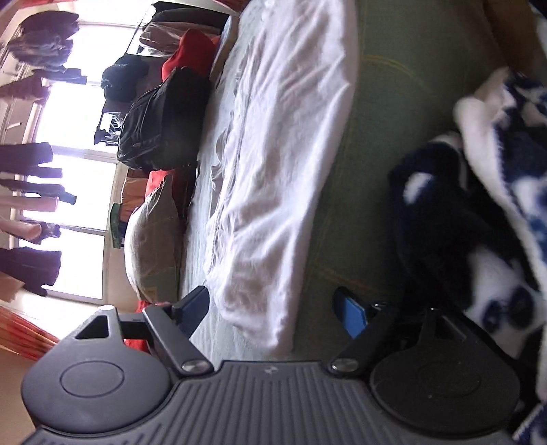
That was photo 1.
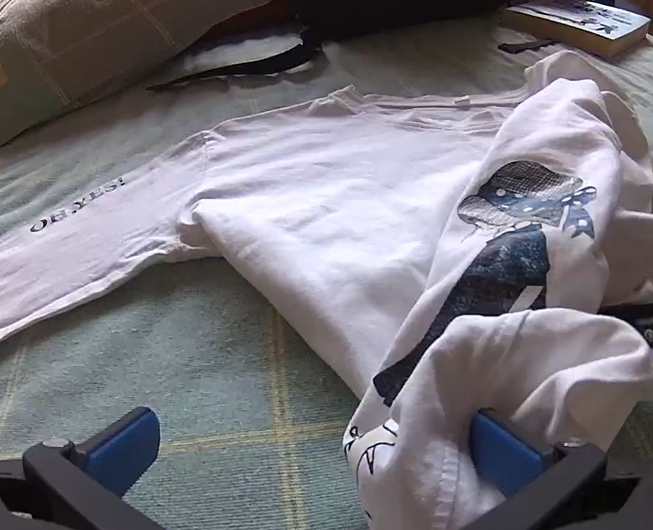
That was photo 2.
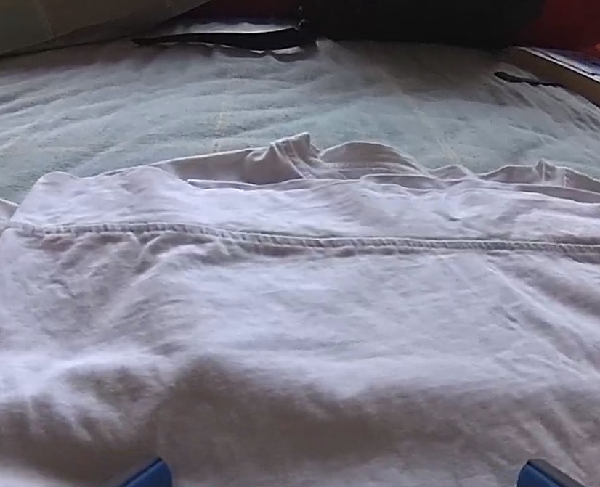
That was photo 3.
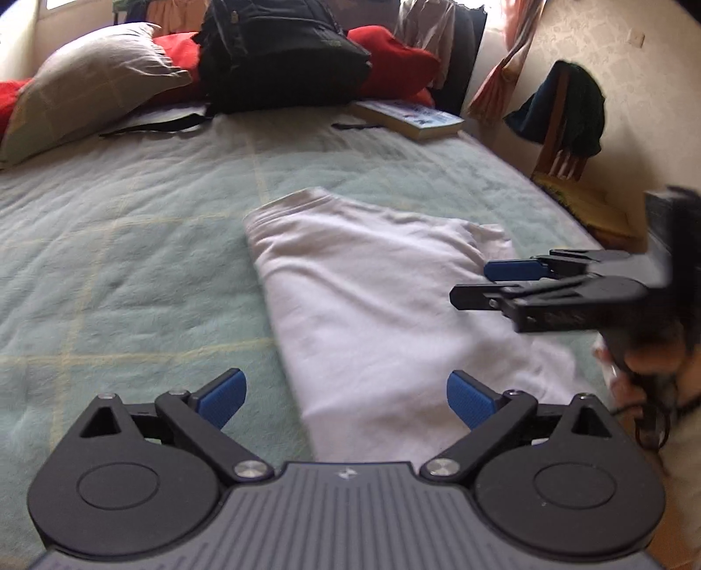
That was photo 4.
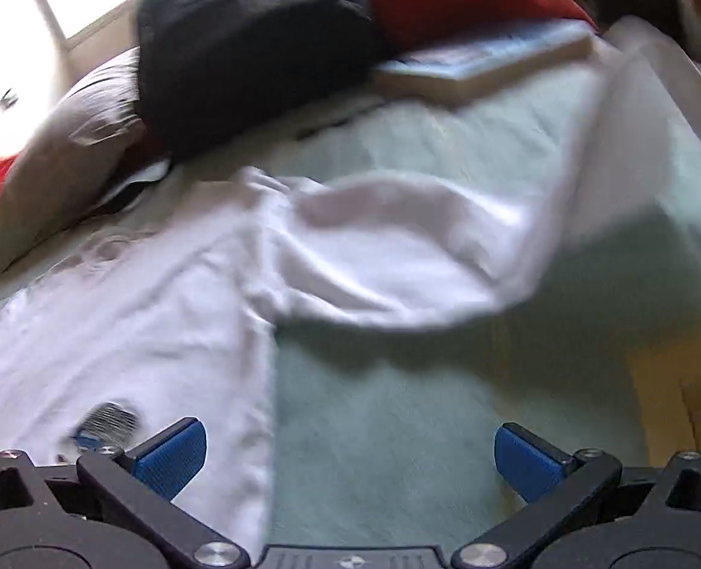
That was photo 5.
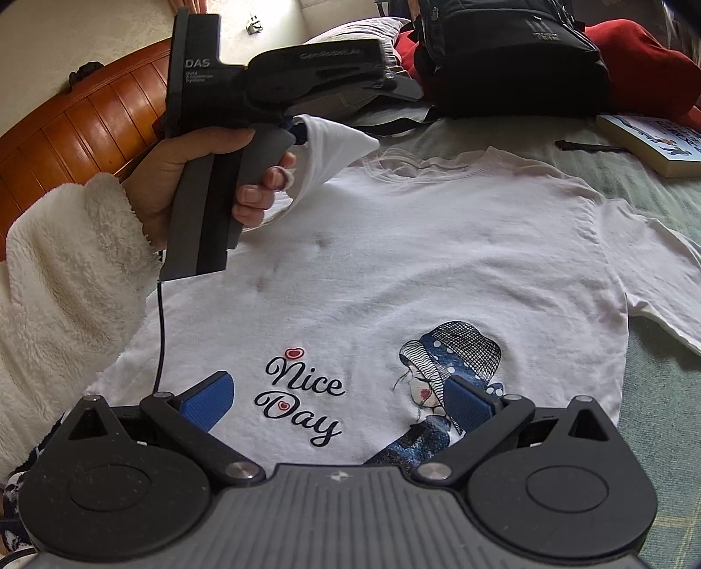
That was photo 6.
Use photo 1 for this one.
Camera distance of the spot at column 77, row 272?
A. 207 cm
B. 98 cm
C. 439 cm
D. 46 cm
A

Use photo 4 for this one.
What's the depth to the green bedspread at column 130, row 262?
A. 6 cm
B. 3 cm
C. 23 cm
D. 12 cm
C

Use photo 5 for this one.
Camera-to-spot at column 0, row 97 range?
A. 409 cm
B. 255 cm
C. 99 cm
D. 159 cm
D

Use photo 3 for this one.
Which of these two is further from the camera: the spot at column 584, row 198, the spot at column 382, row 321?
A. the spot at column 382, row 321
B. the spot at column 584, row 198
B

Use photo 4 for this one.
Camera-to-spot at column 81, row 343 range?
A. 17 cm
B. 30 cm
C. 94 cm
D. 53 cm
A

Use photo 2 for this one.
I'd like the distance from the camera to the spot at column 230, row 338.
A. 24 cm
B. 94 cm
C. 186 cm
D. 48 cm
A

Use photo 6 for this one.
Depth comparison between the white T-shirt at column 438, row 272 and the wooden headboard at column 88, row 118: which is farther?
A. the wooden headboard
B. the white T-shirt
A

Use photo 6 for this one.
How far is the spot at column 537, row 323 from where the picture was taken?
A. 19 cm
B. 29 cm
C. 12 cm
A

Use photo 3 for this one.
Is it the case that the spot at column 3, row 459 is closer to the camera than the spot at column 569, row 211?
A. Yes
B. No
A

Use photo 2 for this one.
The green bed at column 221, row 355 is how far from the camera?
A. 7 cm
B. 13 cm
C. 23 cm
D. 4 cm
C

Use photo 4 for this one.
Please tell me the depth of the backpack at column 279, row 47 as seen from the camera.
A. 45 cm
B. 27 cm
A

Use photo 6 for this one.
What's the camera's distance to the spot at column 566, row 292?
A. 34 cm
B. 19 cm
B

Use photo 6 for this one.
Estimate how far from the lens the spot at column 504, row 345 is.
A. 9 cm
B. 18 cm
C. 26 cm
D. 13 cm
B

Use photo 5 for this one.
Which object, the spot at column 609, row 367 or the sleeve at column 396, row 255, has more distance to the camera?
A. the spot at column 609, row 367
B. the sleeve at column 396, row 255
B

